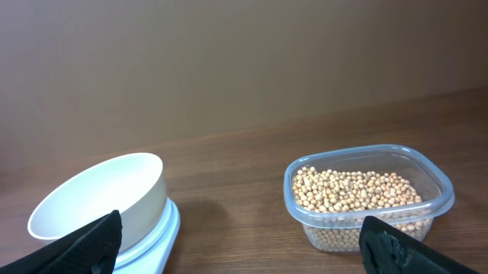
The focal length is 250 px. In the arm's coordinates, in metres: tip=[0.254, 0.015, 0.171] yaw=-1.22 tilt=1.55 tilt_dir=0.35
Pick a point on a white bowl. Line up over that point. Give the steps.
White bowl: pixel (120, 185)
Where the gripper would land: below the image
Offset right in the image ~ -0.230 m
Offset up in the image ~ 0.251 m
Image right, in the arm's axes = (cos(yaw), sin(yaw)) = (cos(-1.22), sin(-1.22)) = (0.344, -0.939)
Image up, in the arm's axes = (-sin(yaw), cos(yaw)) = (0.939, 0.344)
Move = offset right * image right + offset up * image up = -0.230 * (0.344, -0.939) + 0.251 * (0.939, 0.344) = (0.157, 0.302) m
Target = tip + move = (0.254, 0.015) + (0.157, 0.302) = (0.411, 0.317) m
Length of the move = sqrt(0.157**2 + 0.302**2) = 0.340 m
Lined up before the move (within 0.02 m)? 0.340 >= 0.02, so no
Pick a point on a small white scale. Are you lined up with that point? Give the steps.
Small white scale: pixel (142, 259)
Where the gripper would land: below the image
Offset right in the image ~ -0.163 m
Offset up in the image ~ 0.135 m
Image right, in the arm's axes = (cos(yaw), sin(yaw)) = (cos(-1.22), sin(-1.22)) = (0.344, -0.939)
Image up, in the arm's axes = (-sin(yaw), cos(yaw)) = (0.939, 0.344)
Move = offset right * image right + offset up * image up = -0.163 * (0.344, -0.939) + 0.135 * (0.939, 0.344) = (0.071, 0.199) m
Target = tip + move = (0.254, 0.015) + (0.071, 0.199) = (0.325, 0.214) m
Length of the move = sqrt(0.071**2 + 0.199**2) = 0.211 m
Lined up (within 0.02 m)? 0.211 >= 0.02, so no
